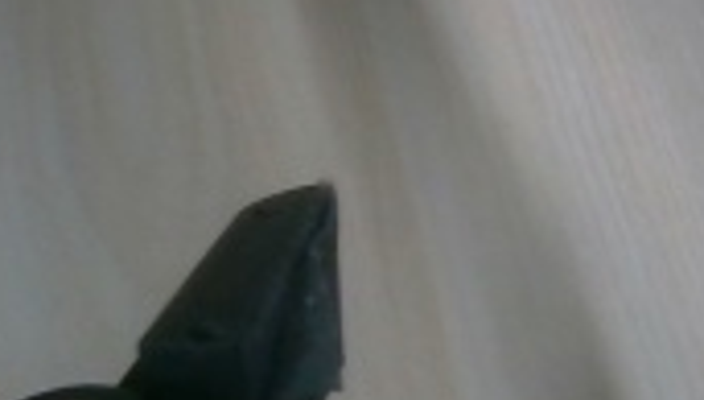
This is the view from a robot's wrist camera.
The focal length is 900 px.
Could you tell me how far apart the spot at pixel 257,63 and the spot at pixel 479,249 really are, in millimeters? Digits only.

55

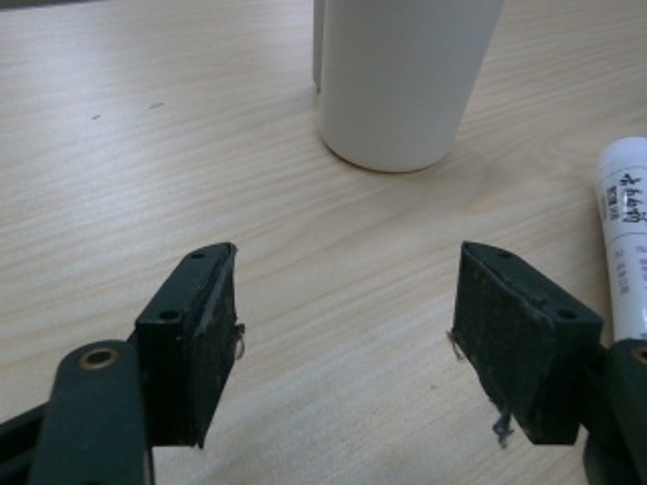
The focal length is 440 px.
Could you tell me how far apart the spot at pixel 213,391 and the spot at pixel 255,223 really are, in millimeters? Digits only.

100

